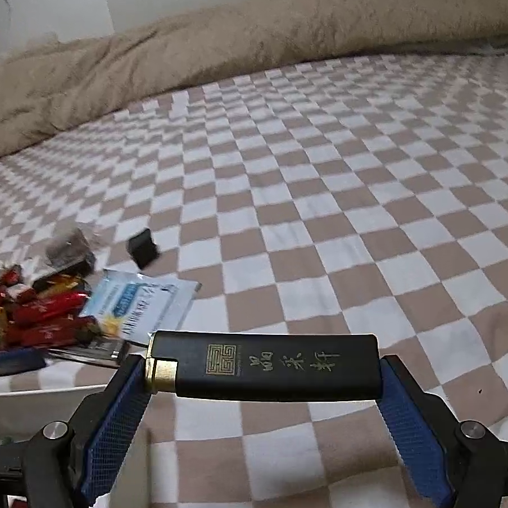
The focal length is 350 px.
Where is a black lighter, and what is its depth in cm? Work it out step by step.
Pixel: (267, 368)
Edges: (262, 402), (264, 334)
Size in the image = √((264 − 262)² + (402 − 334)²) = 68 px
Real size ≈ 2.2 cm
Distance = focal length × real size / size in the image = 350 × 2.2 / 68 = 11.3 cm
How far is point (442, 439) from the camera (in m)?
0.066
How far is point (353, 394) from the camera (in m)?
0.103
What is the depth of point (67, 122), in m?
0.794
